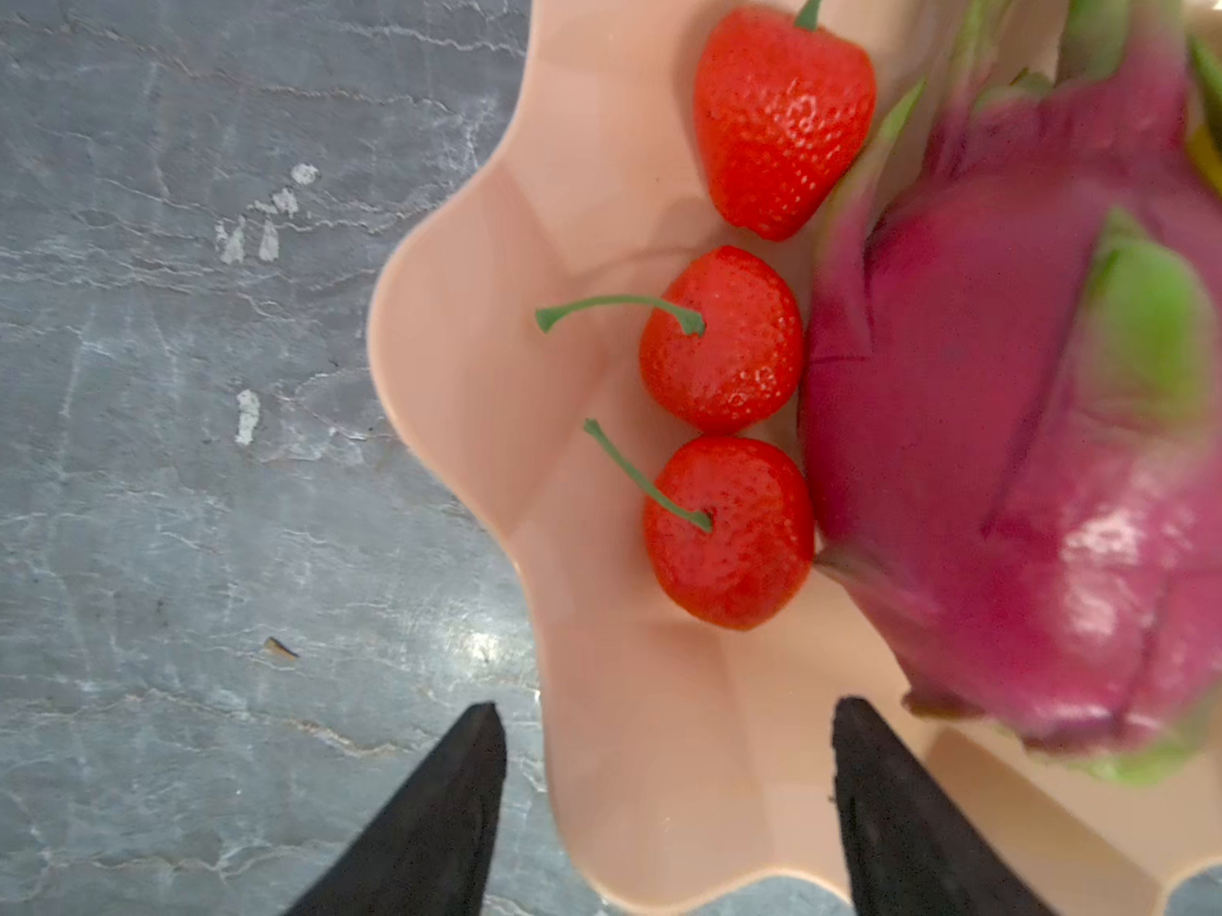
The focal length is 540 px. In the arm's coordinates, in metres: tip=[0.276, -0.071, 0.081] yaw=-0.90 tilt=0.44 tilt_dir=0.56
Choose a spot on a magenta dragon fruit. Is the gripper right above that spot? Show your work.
Magenta dragon fruit: at (1070, 332)
Where the gripper would land: (635, 598)
Offset right in the picture ~ 0.058 m
Offset up in the picture ~ 0.064 m
Picture right, in the arm's axes = (cos(yaw), sin(yaw)) = (cos(-0.90), sin(-0.90)) = (0.622, -0.783)
Picture up, in the arm's axes = (-sin(yaw), cos(yaw)) = (0.783, 0.622)
Move = offset right * picture right + offset up * picture up = 0.058 * (0.622, -0.783) + 0.064 * (0.783, 0.622) = (0.086, -0.006) m
Target = tip + move = (0.276, -0.071) + (0.086, -0.006) = (0.362, -0.077) m
Distance to move = sqrt(0.086**2 + (-0.006)**2) = 0.086 m
Lined up (within 0.02 m)? 0.086 >= 0.02, so no
